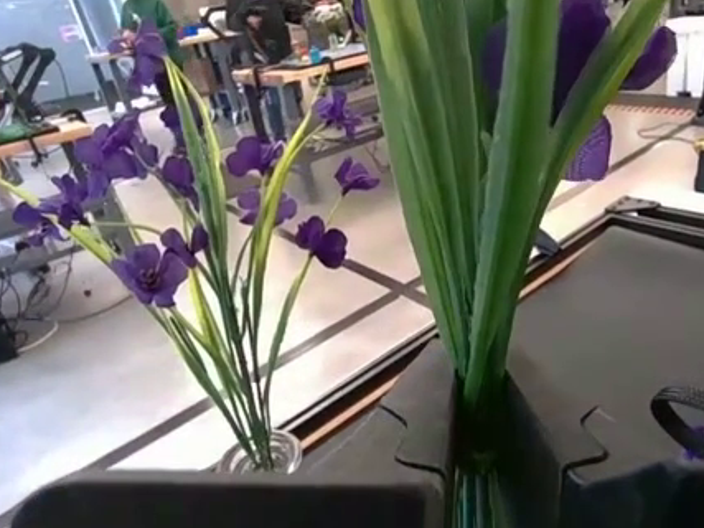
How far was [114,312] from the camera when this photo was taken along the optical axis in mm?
3004

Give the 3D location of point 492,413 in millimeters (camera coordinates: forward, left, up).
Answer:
(88, -24, -25)

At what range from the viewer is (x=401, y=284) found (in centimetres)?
263.9

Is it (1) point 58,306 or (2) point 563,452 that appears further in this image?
(1) point 58,306

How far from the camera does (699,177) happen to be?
2029mm

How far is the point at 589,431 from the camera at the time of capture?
2.52 inches

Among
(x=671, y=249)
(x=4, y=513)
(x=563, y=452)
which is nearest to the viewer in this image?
(x=563, y=452)

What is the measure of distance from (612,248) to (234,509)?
0.769 m

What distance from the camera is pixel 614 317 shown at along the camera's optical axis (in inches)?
22.60

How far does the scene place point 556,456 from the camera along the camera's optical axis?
6.3cm

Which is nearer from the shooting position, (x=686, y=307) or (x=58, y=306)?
(x=686, y=307)

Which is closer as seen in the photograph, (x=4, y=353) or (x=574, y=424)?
(x=574, y=424)

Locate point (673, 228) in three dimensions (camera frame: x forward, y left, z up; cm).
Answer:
(69.9, -45.3, 5.1)

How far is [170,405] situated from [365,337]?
2.655 feet

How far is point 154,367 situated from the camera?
2465mm

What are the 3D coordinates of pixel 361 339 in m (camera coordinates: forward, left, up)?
(2.303, -0.050, -0.322)

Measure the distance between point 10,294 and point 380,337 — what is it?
2307 millimetres

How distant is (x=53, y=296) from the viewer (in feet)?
10.953

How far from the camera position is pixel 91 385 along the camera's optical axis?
7.997 feet

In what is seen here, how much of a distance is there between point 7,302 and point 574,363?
348.6cm

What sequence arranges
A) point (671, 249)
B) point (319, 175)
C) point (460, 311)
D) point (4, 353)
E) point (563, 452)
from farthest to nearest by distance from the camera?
point (319, 175) → point (4, 353) → point (671, 249) → point (460, 311) → point (563, 452)

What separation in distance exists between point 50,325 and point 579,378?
10.131 feet
